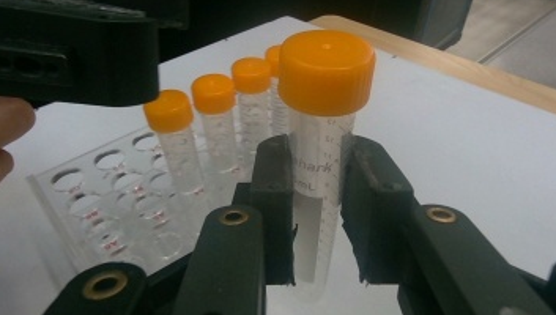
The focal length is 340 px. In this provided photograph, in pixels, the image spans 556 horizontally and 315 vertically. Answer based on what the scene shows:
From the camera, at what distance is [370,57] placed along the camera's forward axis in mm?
66

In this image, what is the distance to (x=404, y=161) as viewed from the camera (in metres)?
0.30

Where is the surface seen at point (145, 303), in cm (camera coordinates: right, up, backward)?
(-2.2, -2.4, -5.7)

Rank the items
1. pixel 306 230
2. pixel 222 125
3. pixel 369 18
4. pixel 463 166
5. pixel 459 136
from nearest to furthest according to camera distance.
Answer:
pixel 306 230, pixel 222 125, pixel 463 166, pixel 459 136, pixel 369 18

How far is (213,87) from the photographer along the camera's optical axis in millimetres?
165

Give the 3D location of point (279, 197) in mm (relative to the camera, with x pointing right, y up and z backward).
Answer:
(0, -9, -73)

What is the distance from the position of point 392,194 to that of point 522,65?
7.652ft

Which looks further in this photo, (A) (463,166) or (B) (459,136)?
(B) (459,136)

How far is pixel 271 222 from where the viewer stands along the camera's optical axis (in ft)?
0.25

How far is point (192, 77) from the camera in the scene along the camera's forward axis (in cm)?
41.4

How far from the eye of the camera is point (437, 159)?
0.30m

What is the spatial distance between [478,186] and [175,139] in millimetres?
242

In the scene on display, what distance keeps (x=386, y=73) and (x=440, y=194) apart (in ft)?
0.65

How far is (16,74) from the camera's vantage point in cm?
8.3

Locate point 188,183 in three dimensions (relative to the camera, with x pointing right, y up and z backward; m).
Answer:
(-0.048, -0.014, -0.185)

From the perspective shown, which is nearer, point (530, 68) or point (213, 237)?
point (213, 237)

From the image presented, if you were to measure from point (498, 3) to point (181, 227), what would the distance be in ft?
10.77

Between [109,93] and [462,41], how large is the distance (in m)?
2.48

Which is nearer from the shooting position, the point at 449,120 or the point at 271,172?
the point at 271,172

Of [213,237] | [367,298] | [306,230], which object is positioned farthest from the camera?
[367,298]

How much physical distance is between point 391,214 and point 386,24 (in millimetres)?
1525

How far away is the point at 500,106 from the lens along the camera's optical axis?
0.36 m

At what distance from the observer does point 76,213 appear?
7.02 inches
